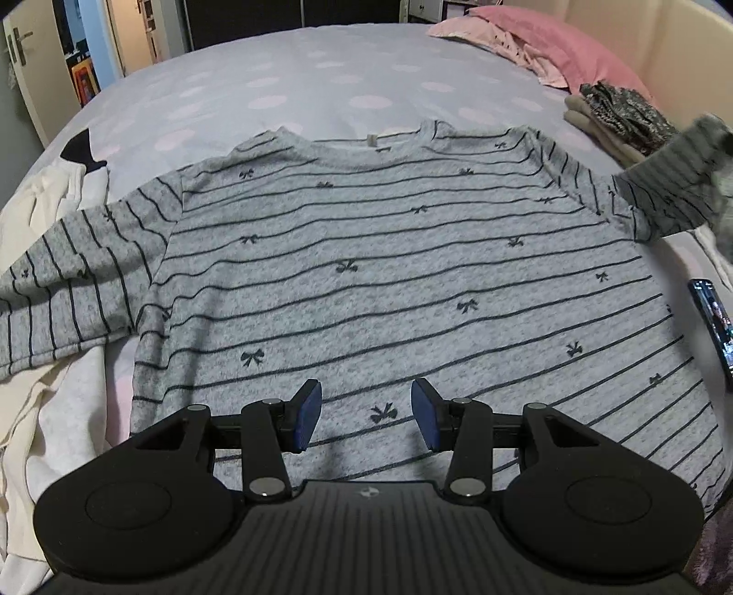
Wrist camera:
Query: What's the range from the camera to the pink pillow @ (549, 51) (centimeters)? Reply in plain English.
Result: The z-distance from the camera to the pink pillow @ (549, 51) is 64.9 centimeters.
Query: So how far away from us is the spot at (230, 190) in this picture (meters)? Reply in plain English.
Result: Measured from the camera, the spot at (230, 190) is 0.315 meters away.
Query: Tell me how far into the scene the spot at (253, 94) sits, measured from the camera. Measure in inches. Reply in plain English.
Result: The distance from the camera to the spot at (253, 94) is 20.9 inches.
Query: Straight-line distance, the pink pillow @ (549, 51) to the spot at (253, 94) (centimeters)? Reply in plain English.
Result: The vector from the pink pillow @ (549, 51) to the spot at (253, 94) has a length of 79.3 centimeters.
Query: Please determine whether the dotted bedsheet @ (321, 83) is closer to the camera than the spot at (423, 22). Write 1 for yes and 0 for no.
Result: 1
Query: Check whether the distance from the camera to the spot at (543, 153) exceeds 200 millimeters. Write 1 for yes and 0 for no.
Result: 1
